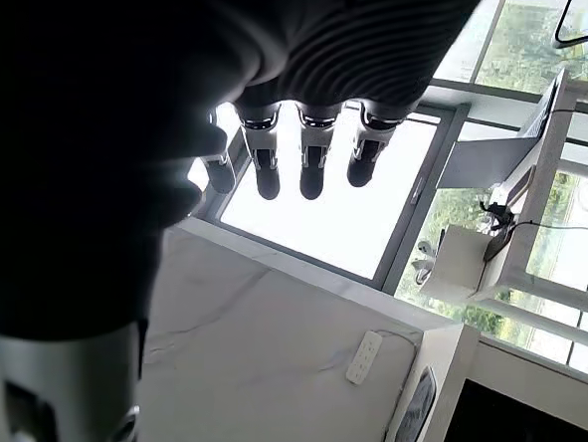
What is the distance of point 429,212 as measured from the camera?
1745 mm

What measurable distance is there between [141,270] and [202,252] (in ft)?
4.94

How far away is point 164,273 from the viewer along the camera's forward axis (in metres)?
1.51

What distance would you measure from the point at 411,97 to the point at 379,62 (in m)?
0.02

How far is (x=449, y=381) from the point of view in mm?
711

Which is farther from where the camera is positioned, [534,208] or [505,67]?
[505,67]

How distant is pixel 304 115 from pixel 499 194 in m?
1.34

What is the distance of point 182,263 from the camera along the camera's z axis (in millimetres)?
1511

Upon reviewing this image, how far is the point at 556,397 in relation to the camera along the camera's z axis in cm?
69.1

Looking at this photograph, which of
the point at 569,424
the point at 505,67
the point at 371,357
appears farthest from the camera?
the point at 505,67

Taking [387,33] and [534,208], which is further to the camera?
[534,208]

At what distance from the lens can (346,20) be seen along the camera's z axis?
0.234 feet

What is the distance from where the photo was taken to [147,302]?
72 mm

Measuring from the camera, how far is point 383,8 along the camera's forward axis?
6.9cm

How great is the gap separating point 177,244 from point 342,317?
86.7 cm

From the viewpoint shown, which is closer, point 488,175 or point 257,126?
point 257,126

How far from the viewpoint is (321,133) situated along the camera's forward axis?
14.8cm

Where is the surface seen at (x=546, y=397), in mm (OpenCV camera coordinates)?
(563, 394, 695)

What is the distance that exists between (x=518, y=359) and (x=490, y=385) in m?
0.09

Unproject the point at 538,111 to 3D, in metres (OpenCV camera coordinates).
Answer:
(0.768, -0.341, 1.028)

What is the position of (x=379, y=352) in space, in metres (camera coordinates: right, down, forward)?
(0.337, 0.521, 1.228)

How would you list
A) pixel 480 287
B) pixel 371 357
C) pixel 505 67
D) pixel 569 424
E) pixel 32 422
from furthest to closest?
1. pixel 505 67
2. pixel 371 357
3. pixel 480 287
4. pixel 569 424
5. pixel 32 422

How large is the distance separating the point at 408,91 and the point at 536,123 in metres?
1.17
